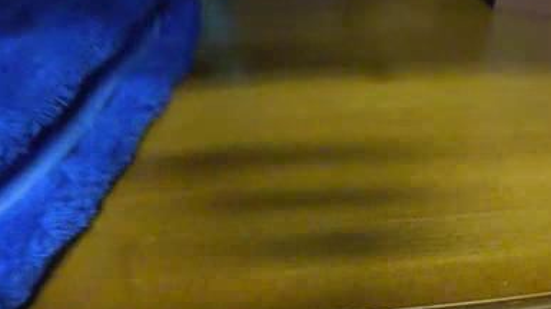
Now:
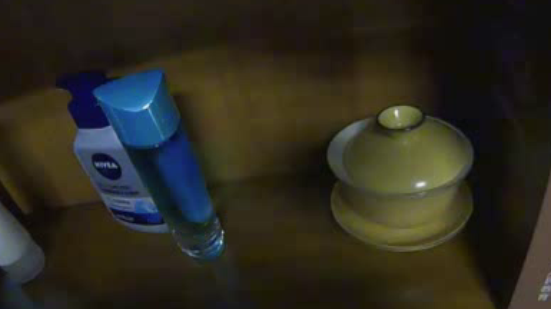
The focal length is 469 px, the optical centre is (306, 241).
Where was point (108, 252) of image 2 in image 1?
out of view
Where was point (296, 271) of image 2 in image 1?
out of view
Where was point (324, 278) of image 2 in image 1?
out of view
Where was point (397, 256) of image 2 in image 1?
out of view
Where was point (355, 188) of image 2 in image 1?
out of view
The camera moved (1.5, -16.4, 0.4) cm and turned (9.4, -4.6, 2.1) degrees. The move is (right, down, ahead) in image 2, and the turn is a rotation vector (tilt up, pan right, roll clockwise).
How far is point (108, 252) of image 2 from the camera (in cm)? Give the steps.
Match in image 1: out of view, so can't triangulate
Estimated depth ≈ 31.6 cm
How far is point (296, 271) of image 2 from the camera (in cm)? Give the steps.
Match in image 1: out of view, so can't triangulate
Estimated depth ≈ 27.9 cm
